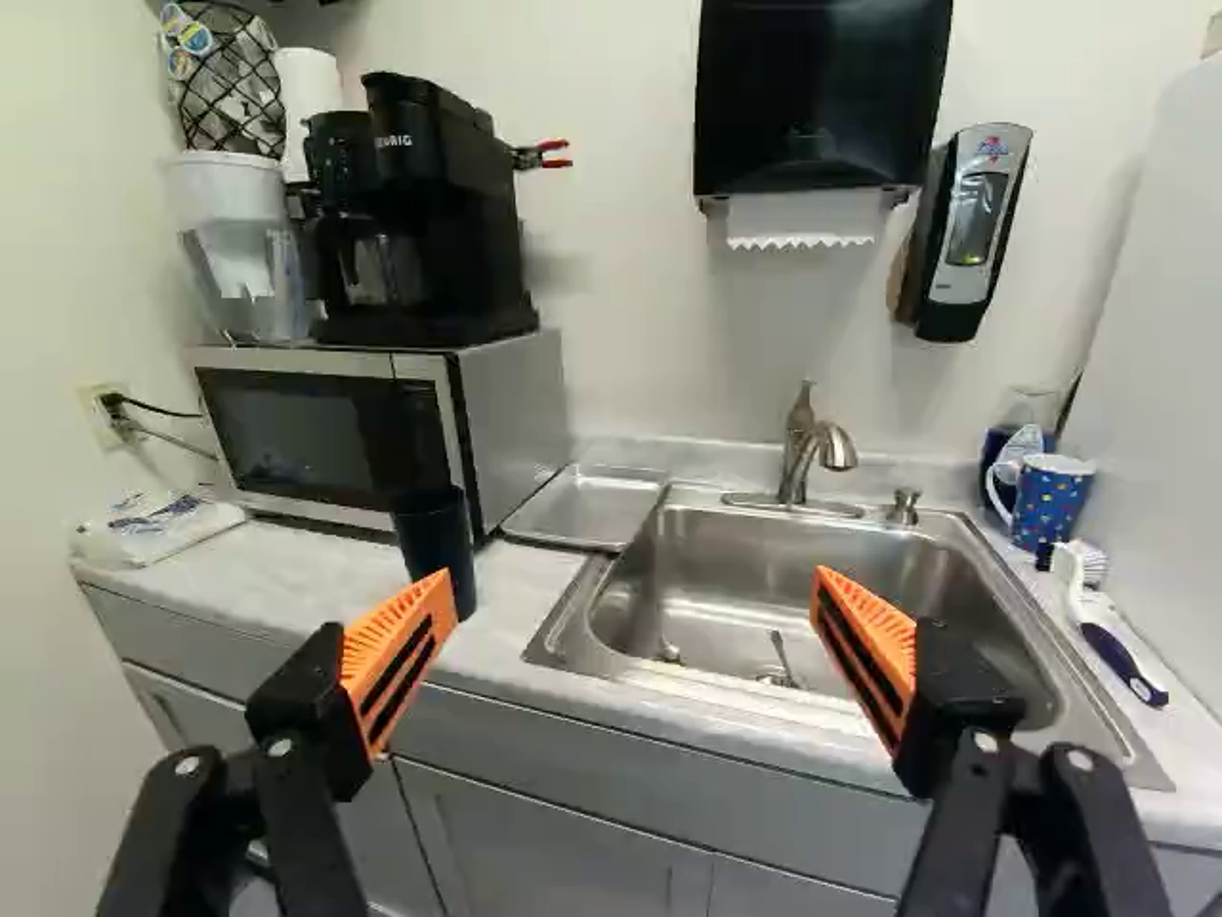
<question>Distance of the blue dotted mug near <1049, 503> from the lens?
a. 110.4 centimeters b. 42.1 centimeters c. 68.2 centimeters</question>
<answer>c</answer>
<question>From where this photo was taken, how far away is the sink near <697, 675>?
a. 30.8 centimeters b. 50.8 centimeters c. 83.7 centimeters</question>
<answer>b</answer>
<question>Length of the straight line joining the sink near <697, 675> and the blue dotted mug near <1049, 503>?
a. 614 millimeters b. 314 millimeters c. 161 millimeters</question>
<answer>a</answer>
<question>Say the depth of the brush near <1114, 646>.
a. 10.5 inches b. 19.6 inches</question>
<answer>b</answer>
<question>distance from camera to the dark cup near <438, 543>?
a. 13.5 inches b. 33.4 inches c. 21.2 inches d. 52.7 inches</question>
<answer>c</answer>
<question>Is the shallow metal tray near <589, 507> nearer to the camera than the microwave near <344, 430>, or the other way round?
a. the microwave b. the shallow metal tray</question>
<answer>a</answer>
